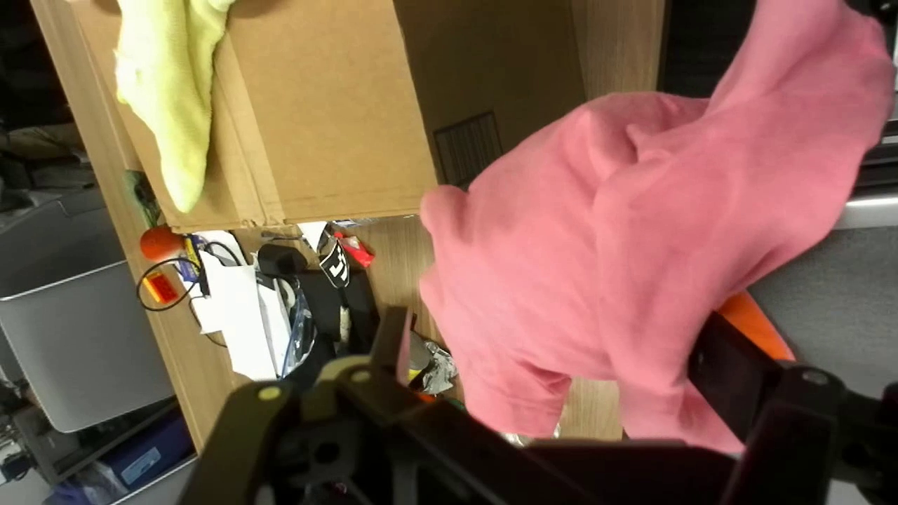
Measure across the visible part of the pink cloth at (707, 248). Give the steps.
Real size ≈ 17.9 cm
Edges: (464, 390), (860, 160)
Apparent size = √((860 - 464)² + (390 - 160)²) = 458 px
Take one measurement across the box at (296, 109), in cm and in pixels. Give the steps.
Real size ≈ 43.4 cm
Edges: (124, 121), (583, 91)
Apparent size = √((583 - 124)² + (121 - 91)²) = 460 px
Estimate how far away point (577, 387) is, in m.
0.660
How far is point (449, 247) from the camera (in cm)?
22.6
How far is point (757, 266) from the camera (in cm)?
13.7
